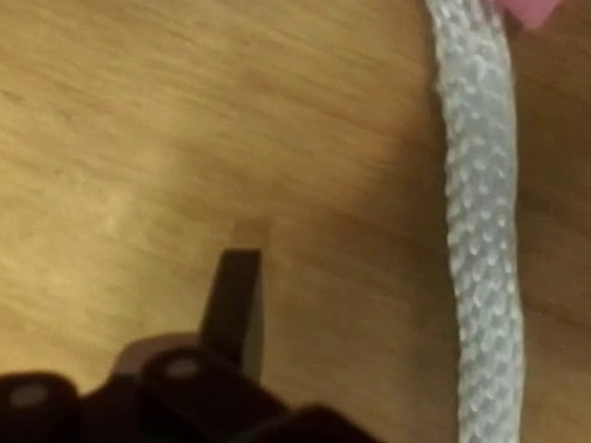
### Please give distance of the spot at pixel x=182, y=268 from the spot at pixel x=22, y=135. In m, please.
Roughly 0.04 m

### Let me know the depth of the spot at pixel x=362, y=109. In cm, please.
Roughly 17 cm

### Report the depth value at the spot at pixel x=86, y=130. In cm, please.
Roughly 18 cm

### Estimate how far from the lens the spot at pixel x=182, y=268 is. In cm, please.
Roughly 18 cm

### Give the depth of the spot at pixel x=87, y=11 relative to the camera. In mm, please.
Roughly 169 mm

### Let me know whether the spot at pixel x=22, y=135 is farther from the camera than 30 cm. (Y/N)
N

